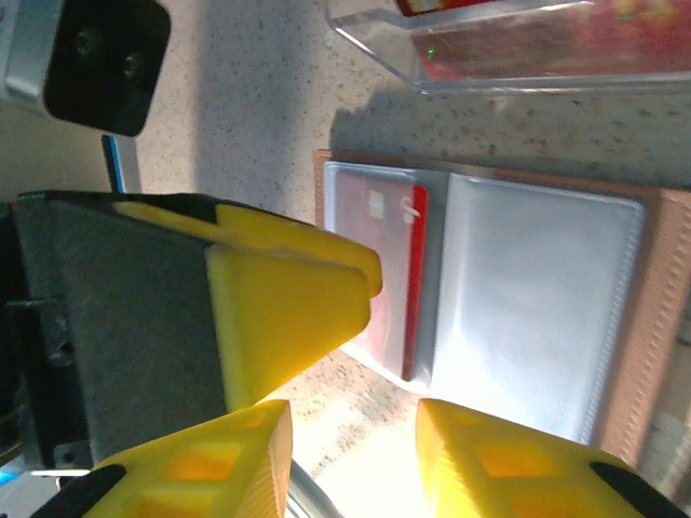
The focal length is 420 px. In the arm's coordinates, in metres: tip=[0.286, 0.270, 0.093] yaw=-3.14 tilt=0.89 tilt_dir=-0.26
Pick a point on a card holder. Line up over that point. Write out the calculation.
Card holder: at (540, 313)
Going straight down, the gripper lands at: (522, 330)
Error right in the picture ≈ 0.005 m
Error up in the picture ≈ 0.007 m
Picture right, in the arm's axes = (cos(yaw), sin(yaw)) = (cos(-3.14), sin(-3.14)) = (-1.000, -0.002)
Picture up, in the arm's axes = (-sin(yaw), cos(yaw)) = (0.002, -1.000)
Move = error right × picture right + error up × picture up = 0.005 × (-1.000, -0.002) + 0.007 × (0.002, -1.000) = (-0.005, -0.007) m
Goal = tip + move = (0.286, 0.270) + (-0.005, -0.007) = (0.281, 0.263) m
Length of the move = √((-0.005)² + (-0.007)²) = 0.009 m
Lined up already (within 0.02 m)? 0.009 < 0.02, so yes
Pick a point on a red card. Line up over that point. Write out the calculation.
Red card: at (416, 281)
Going straight down, the gripper lands at: (522, 330)
Error right in the picture ≈ -0.045 m
Error up in the picture ≈ 0.007 m
Picture right, in the arm's axes = (cos(yaw), sin(yaw)) = (cos(-3.14), sin(-3.14)) = (-1.000, -0.002)
Picture up, in the arm's axes = (-sin(yaw), cos(yaw)) = (0.002, -1.000)
Move = error right × picture right + error up × picture up = -0.045 × (-1.000, -0.002) + 0.007 × (0.002, -1.000) = (0.045, -0.007) m
Goal = tip + move = (0.286, 0.270) + (0.045, -0.007) = (0.331, 0.263) m
Length of the move = √(0.045² + (-0.007)²) = 0.046 m
Lined up already (within 0.02 m)? 0.046 ≥ 0.02, so no
